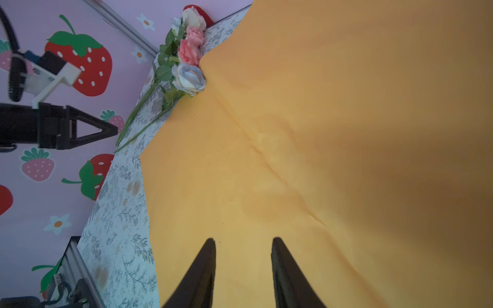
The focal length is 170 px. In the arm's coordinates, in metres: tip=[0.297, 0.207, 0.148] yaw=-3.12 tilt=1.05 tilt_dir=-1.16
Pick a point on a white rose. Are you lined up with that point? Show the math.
White rose: at (189, 81)
Going straight down, the gripper lands at: (307, 245)
Error right in the image: about -0.203 m
Error up in the image: about 0.319 m
Image right, in the arm's axes = (cos(yaw), sin(yaw)) = (cos(-3.12), sin(-3.12)) = (-1.000, -0.022)
Image up, in the arm's axes = (-sin(yaw), cos(yaw)) = (0.022, -1.000)
Move = error right * image right + error up * image up = -0.203 * (-1.000, -0.022) + 0.319 * (0.022, -1.000) = (0.210, -0.315) m
New position = tip + move = (0.297, 0.207) + (0.210, -0.315) = (0.507, -0.108) m
Distance to move = sqrt(0.210^2 + (-0.315)^2) = 0.379 m
Lined up (within 0.02 m)? 0.379 >= 0.02, so no
